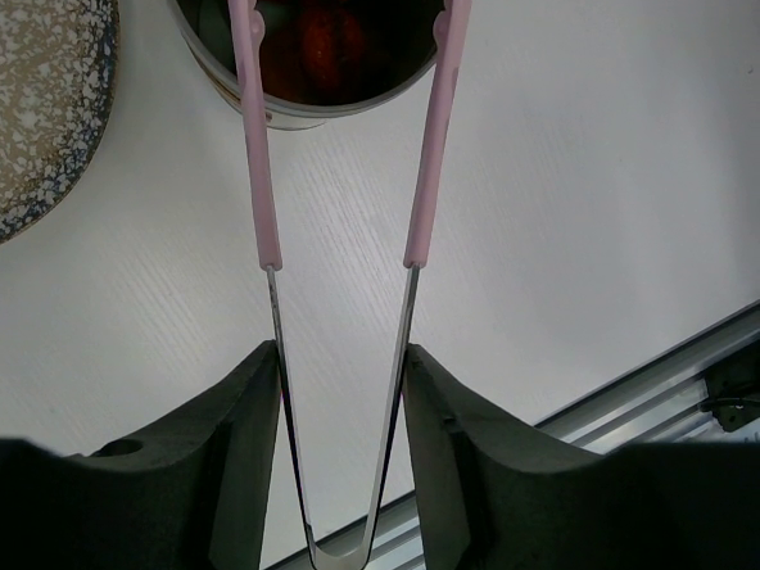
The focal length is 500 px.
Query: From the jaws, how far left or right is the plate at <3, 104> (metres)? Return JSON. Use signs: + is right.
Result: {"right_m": -0.191}
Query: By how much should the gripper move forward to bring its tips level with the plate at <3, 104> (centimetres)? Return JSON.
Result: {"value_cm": 17.1}
